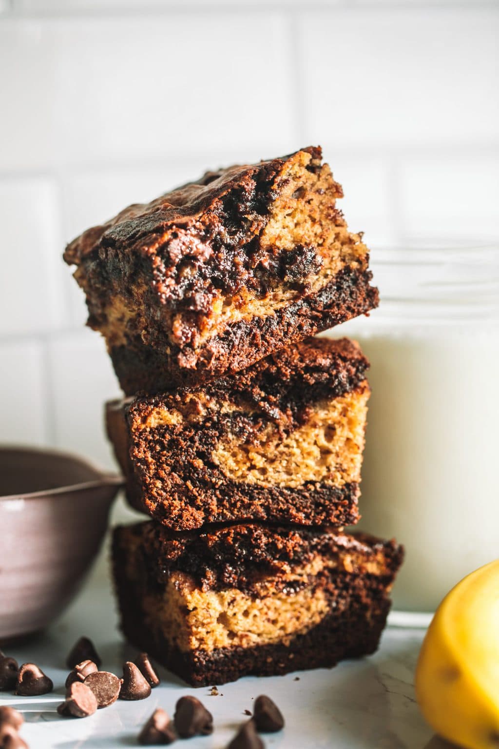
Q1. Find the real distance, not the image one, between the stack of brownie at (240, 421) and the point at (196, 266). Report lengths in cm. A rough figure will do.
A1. roughly 4 cm

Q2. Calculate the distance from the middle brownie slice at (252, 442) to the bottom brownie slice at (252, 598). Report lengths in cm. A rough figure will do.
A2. roughly 4 cm

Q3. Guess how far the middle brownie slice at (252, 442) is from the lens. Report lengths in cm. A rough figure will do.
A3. roughly 26 cm

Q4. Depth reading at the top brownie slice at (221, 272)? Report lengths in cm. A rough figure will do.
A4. roughly 25 cm

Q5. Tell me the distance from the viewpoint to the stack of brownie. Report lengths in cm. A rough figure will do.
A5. roughly 26 cm

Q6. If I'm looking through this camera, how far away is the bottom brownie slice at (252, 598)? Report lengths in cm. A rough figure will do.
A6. roughly 27 cm

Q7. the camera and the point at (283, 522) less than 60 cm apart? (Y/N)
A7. Y

